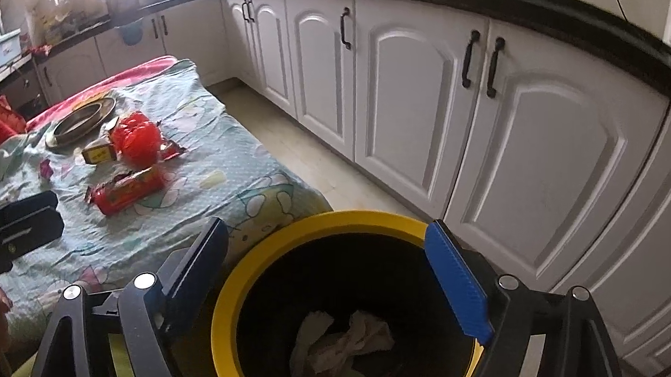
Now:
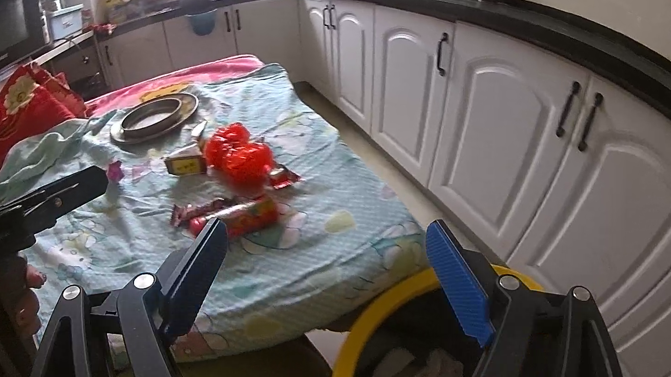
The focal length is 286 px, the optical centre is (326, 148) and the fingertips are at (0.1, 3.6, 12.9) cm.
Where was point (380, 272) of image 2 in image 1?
[244, 220]
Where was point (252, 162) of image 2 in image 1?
[140, 138]
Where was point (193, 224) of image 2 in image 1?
[97, 197]
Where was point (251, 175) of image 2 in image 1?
[144, 152]
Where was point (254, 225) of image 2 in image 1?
[141, 190]
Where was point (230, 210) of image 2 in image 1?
[123, 180]
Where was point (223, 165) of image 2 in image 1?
[123, 147]
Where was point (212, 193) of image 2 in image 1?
[118, 172]
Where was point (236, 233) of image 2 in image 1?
[129, 199]
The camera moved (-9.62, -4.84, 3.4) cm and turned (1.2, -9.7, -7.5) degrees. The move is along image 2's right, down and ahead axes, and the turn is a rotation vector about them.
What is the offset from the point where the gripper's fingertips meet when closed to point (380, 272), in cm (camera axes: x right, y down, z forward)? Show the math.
Match in image 1: (244, 220)
Lens distortion: too large to triangulate
Estimated depth: about 25.2 cm
Right of the camera: about 5.1 cm
Down from the camera: about 11.9 cm
From the fingertips = (right, down, depth) - fingertips = (5.1, 11.9, 25.2) - (0.1, 3.6, 12.9) = (5.0, 8.3, 12.3) cm
Between the fingers? no
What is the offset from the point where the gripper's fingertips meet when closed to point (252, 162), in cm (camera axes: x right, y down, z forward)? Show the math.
Match in image 1: (140, 138)
Lens distortion: too large to triangulate
Estimated depth: about 31.1 cm
Right of the camera: about -8.3 cm
Down from the camera: about 1.5 cm
From the fingertips = (right, down, depth) - fingertips = (-8.3, 1.5, 31.1) - (0.1, 3.6, 12.9) = (-8.4, -2.1, 18.2) cm
Between the fingers? no
